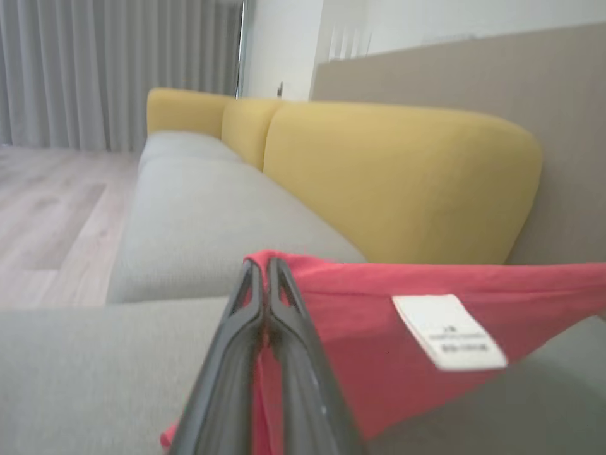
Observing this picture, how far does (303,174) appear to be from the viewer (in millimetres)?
1190

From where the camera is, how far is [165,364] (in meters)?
0.293

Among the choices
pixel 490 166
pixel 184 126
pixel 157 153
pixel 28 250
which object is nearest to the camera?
pixel 490 166

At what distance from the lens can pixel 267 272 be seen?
0.317ft

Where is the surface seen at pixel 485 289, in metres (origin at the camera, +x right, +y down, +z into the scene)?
(0.079, 0.027, 0.141)

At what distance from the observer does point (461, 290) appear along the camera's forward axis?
0.137 m

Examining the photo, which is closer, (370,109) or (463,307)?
(463,307)

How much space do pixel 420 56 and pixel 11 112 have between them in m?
3.666

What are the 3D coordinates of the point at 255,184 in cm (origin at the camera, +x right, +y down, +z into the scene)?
(-17.5, -15.5, 112.1)

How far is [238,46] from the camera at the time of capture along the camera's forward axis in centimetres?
338.0

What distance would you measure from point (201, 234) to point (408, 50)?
100.9 centimetres

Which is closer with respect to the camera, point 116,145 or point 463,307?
point 463,307

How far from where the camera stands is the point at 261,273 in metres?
0.096

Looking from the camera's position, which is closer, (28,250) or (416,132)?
(416,132)

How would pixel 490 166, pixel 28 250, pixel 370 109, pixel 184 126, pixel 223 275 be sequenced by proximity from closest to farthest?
pixel 223 275
pixel 490 166
pixel 370 109
pixel 28 250
pixel 184 126

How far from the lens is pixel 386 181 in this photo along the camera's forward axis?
77.6 centimetres

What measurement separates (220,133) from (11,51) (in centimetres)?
218.8

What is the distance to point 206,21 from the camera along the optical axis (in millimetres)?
3172

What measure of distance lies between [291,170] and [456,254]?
0.752m

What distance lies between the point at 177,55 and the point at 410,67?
2919 millimetres

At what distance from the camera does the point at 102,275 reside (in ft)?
3.446

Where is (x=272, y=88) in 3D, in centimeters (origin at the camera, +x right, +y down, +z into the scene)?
(-24.6, -109.7, 247.1)

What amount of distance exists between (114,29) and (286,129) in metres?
2.779
